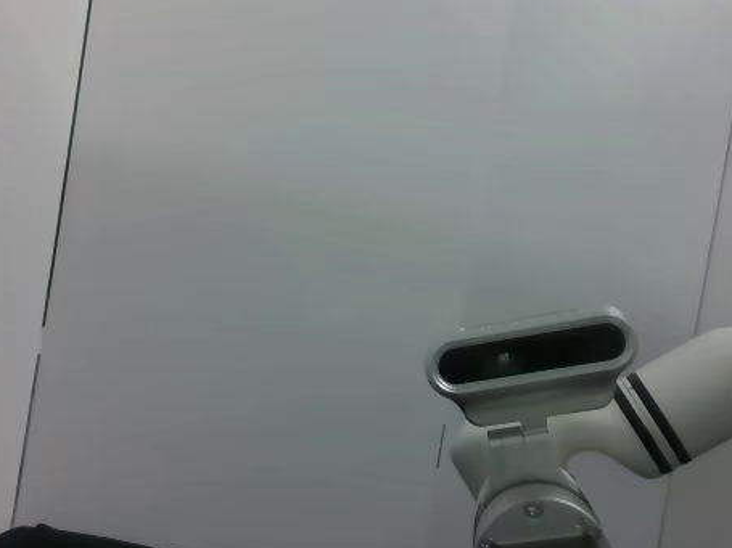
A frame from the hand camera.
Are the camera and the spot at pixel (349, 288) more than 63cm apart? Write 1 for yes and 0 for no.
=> 1
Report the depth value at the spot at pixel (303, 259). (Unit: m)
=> 0.881m.
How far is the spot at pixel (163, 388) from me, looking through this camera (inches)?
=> 34.9in.
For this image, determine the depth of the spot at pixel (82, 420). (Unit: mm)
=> 885mm.
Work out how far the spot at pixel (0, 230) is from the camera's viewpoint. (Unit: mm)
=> 776mm.
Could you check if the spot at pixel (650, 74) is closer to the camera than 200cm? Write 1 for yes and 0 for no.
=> 1
